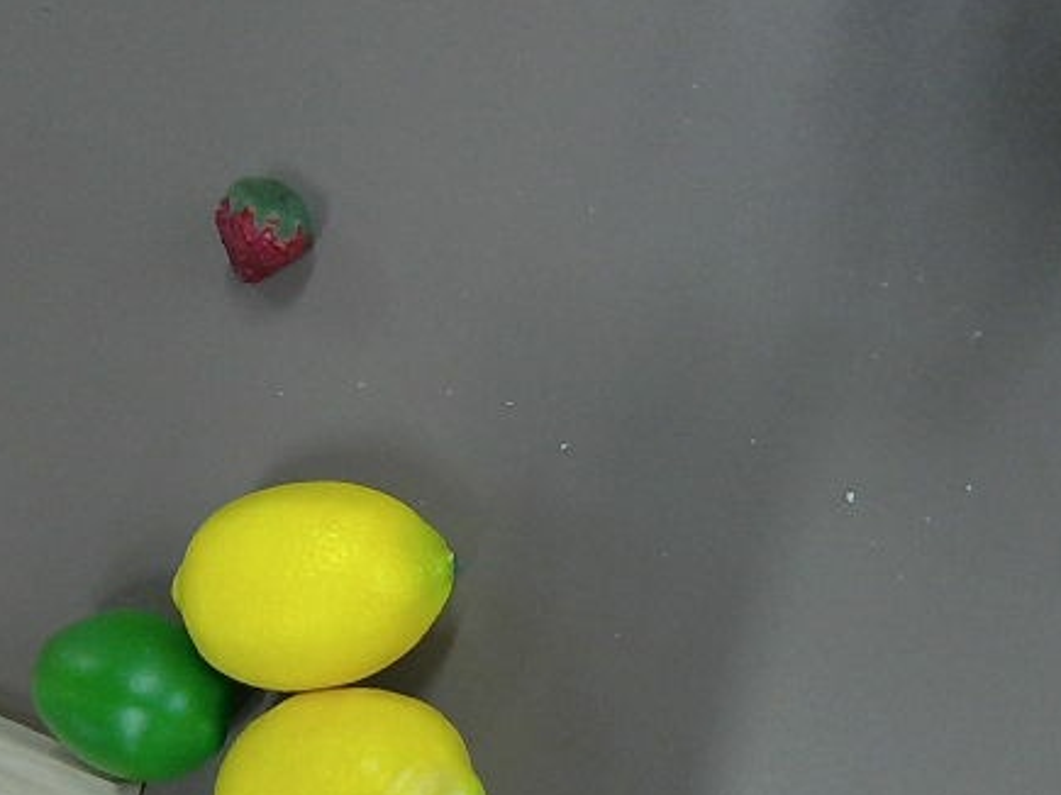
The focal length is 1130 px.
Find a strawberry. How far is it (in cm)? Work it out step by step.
Location: (264, 218)
Edge pixels: (240, 179), (283, 266)
Span in the image = √((283 − 240)² + (266 − 179)²) = 97 px
Physical span ≈ 3.2 cm
Distance from the camera = focal length × physical span ÷ span in the image = 1130 × 3.2 ÷ 97 = 37.3 cm
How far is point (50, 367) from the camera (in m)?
0.427
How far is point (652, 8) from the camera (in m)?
0.392
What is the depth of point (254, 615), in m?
0.342
